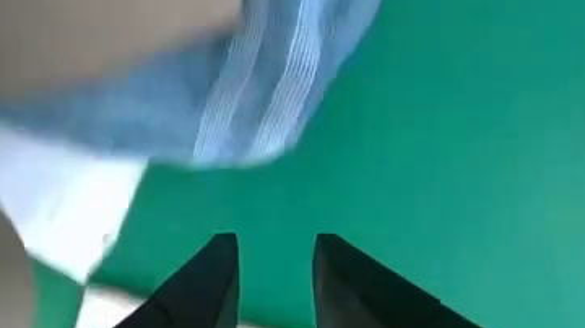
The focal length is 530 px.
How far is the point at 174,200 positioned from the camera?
7.95 inches

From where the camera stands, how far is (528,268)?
229 millimetres

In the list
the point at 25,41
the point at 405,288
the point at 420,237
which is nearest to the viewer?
the point at 405,288

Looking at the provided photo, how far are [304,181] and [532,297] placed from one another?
10.8 cm

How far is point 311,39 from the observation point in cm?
17.9

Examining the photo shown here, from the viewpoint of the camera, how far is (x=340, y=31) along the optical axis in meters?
0.186

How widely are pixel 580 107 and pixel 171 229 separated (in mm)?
162

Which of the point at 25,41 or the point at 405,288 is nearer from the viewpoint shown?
the point at 405,288

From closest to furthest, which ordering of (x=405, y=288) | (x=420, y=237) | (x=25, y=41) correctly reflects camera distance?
(x=405, y=288) < (x=25, y=41) < (x=420, y=237)

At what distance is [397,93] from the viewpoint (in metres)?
0.205

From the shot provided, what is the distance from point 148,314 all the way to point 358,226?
0.507ft

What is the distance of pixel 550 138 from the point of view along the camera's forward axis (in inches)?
8.52

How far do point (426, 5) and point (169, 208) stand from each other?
121 mm

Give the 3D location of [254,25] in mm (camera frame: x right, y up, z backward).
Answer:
(-14, 47, -179)

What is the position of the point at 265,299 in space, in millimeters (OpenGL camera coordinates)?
(-12, -56, -218)

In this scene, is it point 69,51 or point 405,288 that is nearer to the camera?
point 405,288

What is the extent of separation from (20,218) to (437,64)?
0.165 meters

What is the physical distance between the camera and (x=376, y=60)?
0.658 feet

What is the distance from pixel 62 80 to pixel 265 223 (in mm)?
94

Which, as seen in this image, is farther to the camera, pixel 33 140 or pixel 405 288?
pixel 33 140

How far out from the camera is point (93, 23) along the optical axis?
171 mm

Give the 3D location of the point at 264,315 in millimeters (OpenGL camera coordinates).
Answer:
(-13, -63, -219)

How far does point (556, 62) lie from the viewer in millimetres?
209
